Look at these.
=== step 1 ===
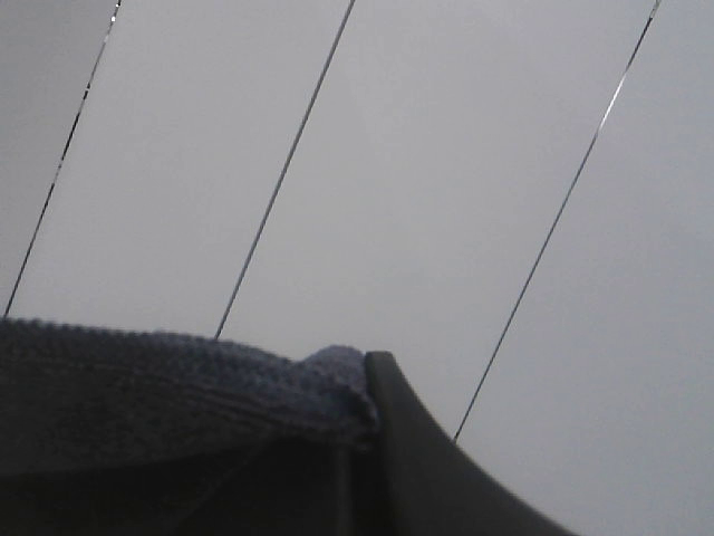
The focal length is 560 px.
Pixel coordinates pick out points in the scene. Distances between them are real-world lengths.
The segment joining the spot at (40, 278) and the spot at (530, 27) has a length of 0.784 metres.
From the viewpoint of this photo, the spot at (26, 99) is 0.806 metres away.
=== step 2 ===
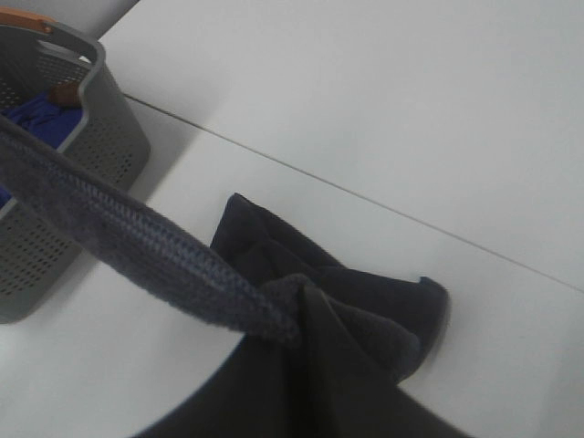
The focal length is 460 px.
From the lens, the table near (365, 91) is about 0.741 metres away.
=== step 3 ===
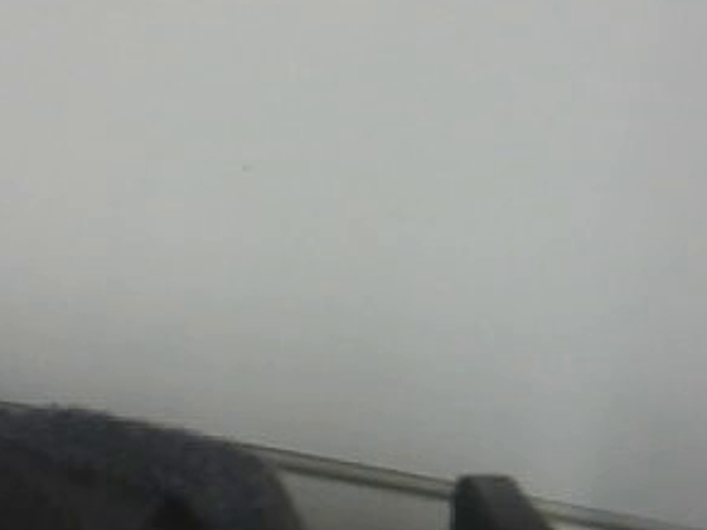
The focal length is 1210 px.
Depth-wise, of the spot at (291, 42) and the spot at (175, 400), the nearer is the spot at (175, 400).
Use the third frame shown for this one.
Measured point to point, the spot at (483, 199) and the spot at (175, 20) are 0.076 metres apart.
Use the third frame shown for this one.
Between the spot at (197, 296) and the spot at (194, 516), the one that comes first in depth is the spot at (194, 516).
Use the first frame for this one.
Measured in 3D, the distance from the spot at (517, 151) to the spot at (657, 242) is 0.216 metres.
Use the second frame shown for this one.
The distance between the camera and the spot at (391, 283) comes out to 0.566 metres.
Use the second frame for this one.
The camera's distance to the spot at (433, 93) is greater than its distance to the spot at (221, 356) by 0.165 metres.
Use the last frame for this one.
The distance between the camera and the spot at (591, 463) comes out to 0.188 metres.
